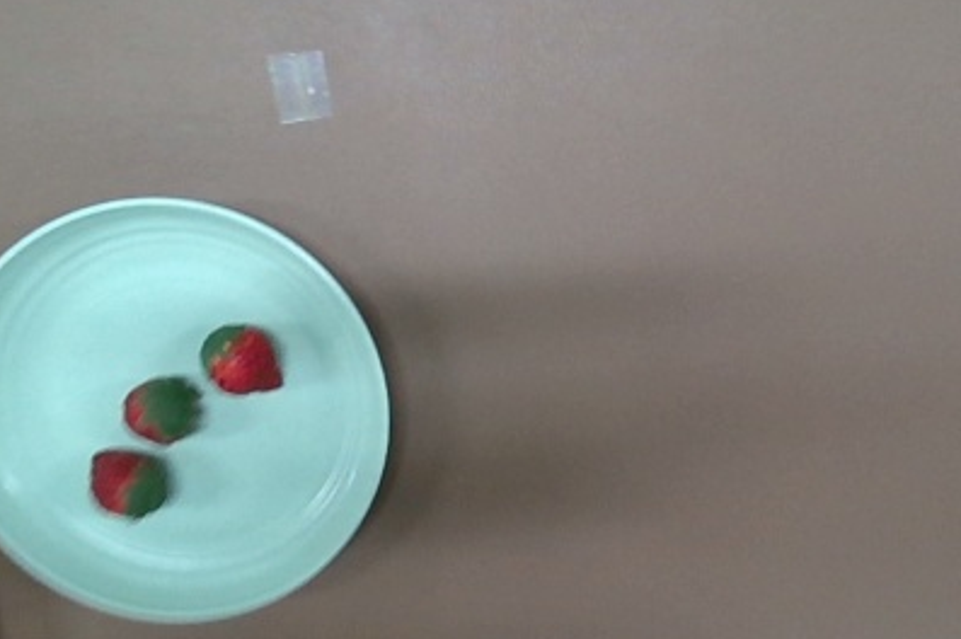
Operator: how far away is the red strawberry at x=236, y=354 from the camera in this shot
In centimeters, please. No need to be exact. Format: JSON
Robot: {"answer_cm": 42}
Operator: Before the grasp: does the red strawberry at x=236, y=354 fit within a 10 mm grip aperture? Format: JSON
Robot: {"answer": false}
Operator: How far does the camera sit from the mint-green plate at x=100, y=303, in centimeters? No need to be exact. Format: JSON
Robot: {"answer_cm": 43}
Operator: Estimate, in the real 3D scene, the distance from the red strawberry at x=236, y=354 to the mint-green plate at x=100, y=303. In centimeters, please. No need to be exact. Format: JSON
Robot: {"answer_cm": 7}
